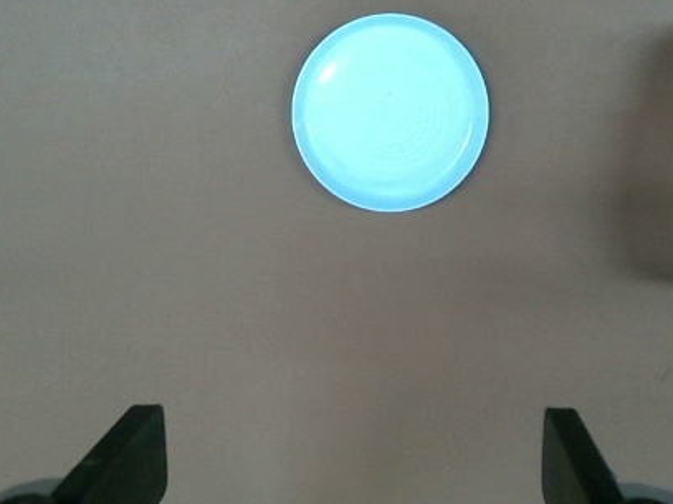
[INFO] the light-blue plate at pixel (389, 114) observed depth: 0.604m.
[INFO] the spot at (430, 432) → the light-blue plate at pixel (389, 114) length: 0.334m.
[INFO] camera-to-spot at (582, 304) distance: 0.641m.
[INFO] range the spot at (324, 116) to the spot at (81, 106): 0.236m.
